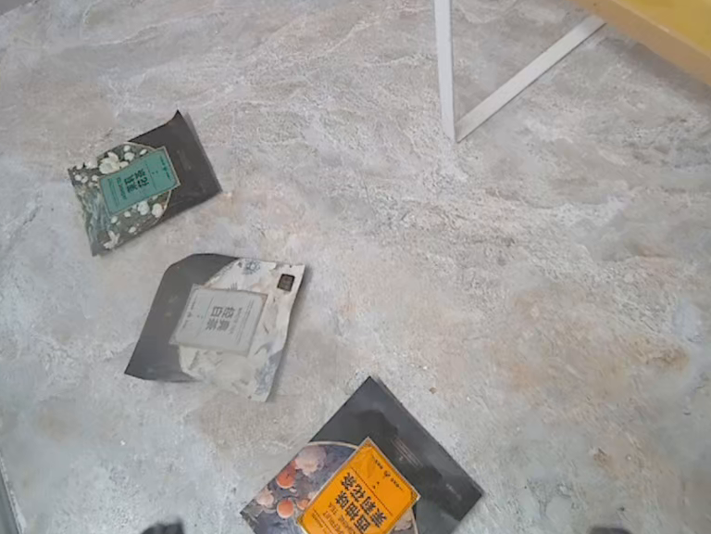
Is pixel (106, 480) farther from the camera than pixel (146, 64)?
A: Yes B: No
Answer:
B
Pixel (158, 162) vs pixel (695, 146), which is nearer the lens?
A: pixel (695, 146) B: pixel (158, 162)
Answer:
A
Depth to pixel (100, 268), please.
A: 1.39 m B: 0.93 m C: 0.42 m D: 0.63 m
Answer:
C
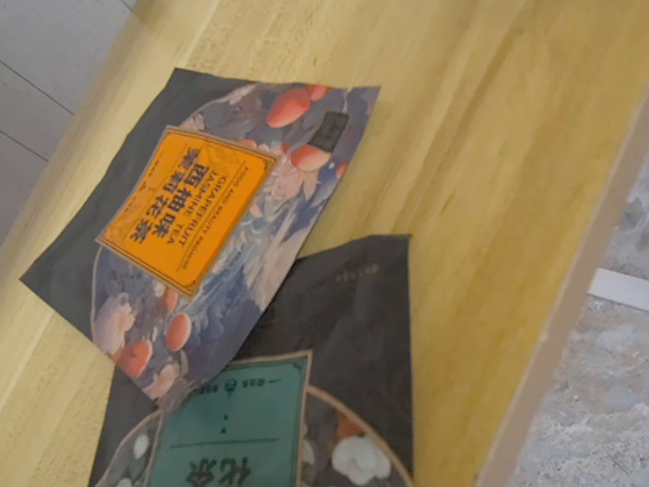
Is pixel (267, 154) farther from the camera than pixel (630, 366)?
A: No B: Yes
Answer:
A
Pixel (425, 404) vs pixel (172, 288), which is nearer the lens?
A: pixel (425, 404) B: pixel (172, 288)
Answer:
A
Depth to pixel (111, 352), please.
A: 0.29 m B: 0.13 m
Answer:
B
